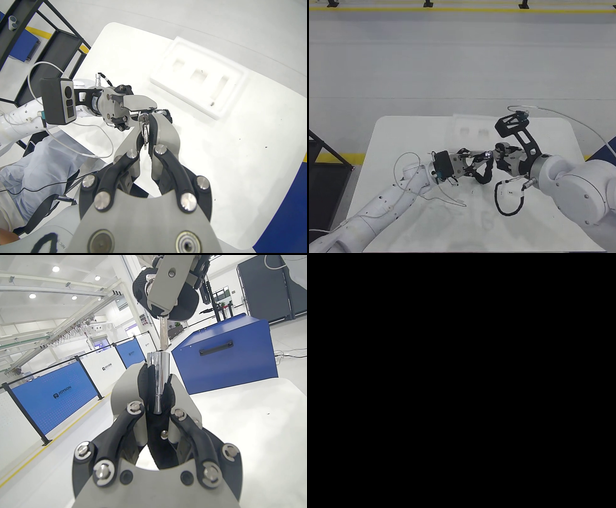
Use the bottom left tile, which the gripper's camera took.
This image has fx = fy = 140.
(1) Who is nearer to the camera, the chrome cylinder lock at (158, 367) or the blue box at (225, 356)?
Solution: the chrome cylinder lock
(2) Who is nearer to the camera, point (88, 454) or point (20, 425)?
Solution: point (88, 454)
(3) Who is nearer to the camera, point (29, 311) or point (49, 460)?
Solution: point (49, 460)
